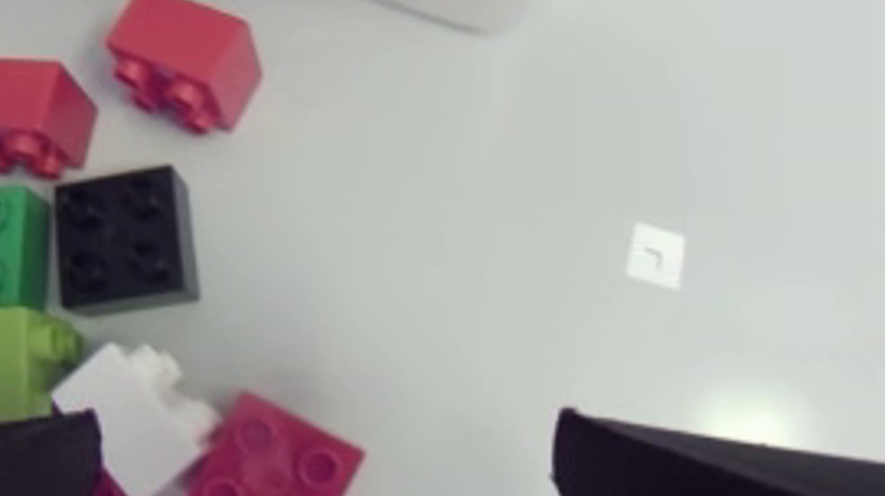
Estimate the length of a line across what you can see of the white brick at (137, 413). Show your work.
Actual size ~ 3.3 cm
Edge pixels: (89, 353), (185, 473)
Size in pixels = sqrt((185 - 89)**2 + (473 - 353)**2) = 154 px
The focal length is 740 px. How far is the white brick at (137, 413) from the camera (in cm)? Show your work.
Distance from the camera = focal length * actual size / size in pixels = 740 * 3.3 / 154 = 15.9 cm
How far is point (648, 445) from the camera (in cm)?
7.8
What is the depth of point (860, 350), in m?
0.179
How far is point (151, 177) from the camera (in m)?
0.174
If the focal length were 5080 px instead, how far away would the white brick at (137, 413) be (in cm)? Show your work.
Distance from the camera = focal length * actual size / size in pixels = 5080 * 3.3 / 154 = 108.9 cm
